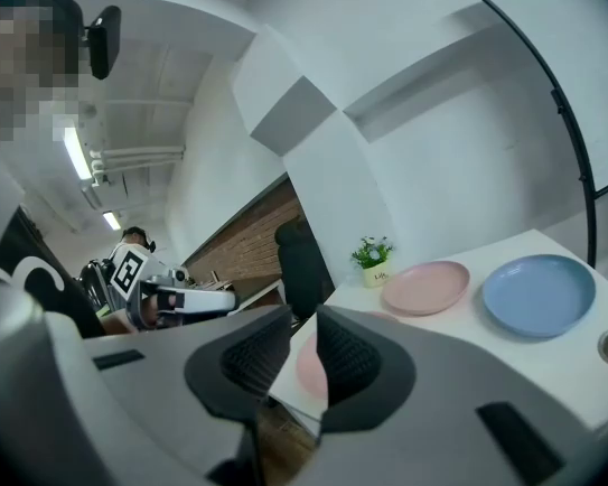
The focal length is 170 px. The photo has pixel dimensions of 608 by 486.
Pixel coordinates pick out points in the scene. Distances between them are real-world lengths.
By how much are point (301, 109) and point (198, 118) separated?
187.1 centimetres

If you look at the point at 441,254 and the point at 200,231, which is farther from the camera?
the point at 200,231

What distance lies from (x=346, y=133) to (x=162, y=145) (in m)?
3.23

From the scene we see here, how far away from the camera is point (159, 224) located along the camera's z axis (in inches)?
176.72

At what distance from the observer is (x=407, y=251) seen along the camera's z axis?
2.020 feet

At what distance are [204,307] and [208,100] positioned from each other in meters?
2.20

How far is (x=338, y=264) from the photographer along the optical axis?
85.6 cm

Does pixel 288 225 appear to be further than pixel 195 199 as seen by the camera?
No

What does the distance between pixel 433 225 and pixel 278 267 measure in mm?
1251

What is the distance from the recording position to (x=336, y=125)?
2.064ft

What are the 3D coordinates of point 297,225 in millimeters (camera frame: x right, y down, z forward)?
(-40, -103, 1003)

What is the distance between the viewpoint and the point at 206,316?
0.21m

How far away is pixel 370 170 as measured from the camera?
24.07 inches

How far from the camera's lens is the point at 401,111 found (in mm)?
584

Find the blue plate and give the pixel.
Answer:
(540, 296)

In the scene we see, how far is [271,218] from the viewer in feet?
4.61

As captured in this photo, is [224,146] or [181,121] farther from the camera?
[181,121]

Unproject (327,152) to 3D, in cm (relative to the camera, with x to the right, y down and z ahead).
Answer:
(10.8, -40.9, 70.3)
